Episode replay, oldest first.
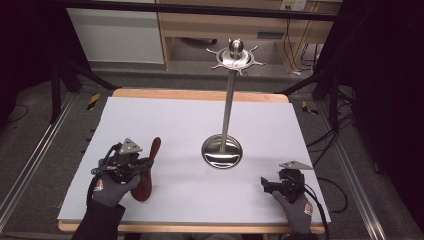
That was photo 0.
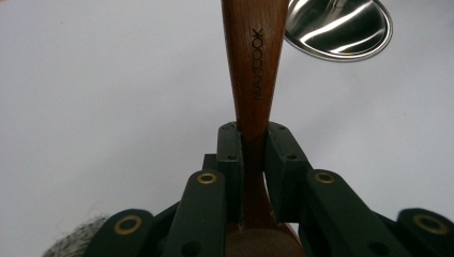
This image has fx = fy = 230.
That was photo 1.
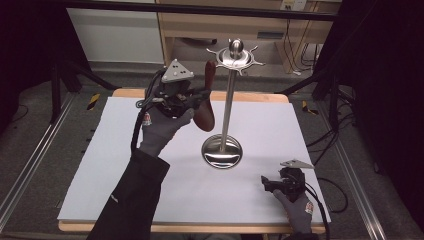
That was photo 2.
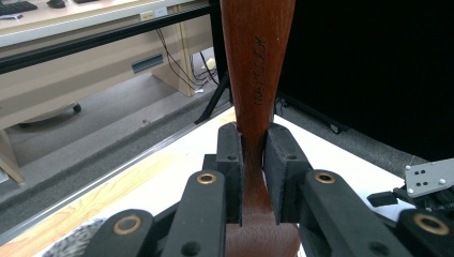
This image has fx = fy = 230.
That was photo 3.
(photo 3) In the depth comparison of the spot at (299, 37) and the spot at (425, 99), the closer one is the spot at (425, 99).
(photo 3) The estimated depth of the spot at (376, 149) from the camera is 133.8 cm.
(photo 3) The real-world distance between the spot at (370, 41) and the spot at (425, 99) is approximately 33.3 cm.
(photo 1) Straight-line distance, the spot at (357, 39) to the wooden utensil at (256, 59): 25.4 cm.
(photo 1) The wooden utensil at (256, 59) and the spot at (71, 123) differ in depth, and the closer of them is the wooden utensil at (256, 59).
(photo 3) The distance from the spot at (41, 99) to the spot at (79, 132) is 40.9 cm.
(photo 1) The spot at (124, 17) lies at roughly 28.8 cm from the camera.
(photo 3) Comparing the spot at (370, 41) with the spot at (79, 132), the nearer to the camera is the spot at (370, 41).
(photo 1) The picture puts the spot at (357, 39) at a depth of 27.0 cm.
